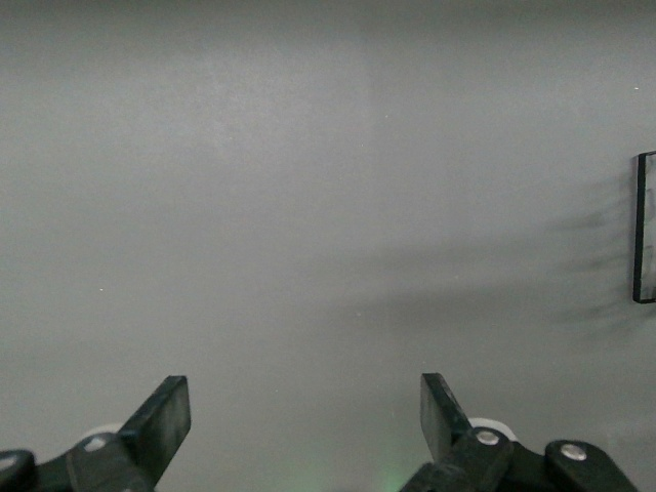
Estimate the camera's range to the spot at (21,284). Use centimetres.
~59.9 cm
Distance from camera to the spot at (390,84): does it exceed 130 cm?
no
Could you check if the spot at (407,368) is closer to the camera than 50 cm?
no
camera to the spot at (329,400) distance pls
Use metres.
~0.644 m
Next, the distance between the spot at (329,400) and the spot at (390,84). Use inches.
~19.2 in
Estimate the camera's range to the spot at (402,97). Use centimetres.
~54.5 cm
